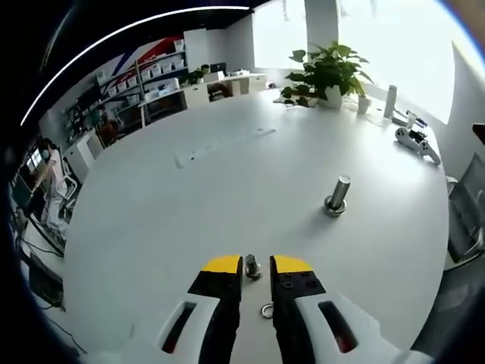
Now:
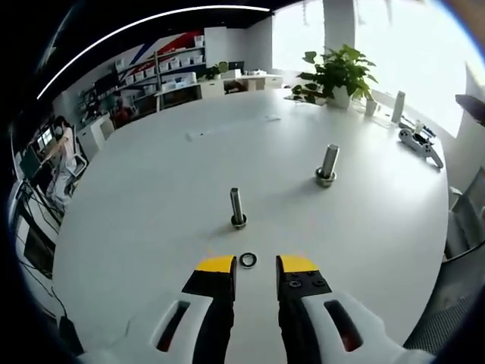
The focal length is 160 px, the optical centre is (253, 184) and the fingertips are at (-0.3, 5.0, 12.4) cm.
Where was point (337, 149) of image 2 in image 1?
[349, 182]
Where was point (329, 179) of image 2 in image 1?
[339, 210]
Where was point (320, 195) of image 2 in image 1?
[332, 227]
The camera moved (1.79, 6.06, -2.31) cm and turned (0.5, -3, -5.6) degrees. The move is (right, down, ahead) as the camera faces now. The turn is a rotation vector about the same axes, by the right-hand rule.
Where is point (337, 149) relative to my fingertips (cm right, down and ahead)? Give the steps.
In image 1: (349, 182)
Lens distortion: too large to triangulate
Depth ~ 21.3 cm
Right of the camera ~ 12.7 cm
Down from the camera ~ -5.2 cm
Offset = (right, down, depth) - fingertips = (12.7, -5.2, 21.3) - (-0.3, 5.0, 12.4) = (13.0, -10.2, 8.9) cm
Between the fingers? no
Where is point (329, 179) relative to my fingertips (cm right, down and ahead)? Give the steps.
In image 1: (339, 210)
Lens distortion: too large to triangulate
Depth ~ 24.3 cm
Right of the camera ~ 12.5 cm
Down from the camera ~ -0.9 cm
Offset = (right, down, depth) - fingertips = (12.5, -0.9, 24.3) - (-0.3, 5.0, 12.4) = (12.8, -5.9, 11.9) cm
Between the fingers? no
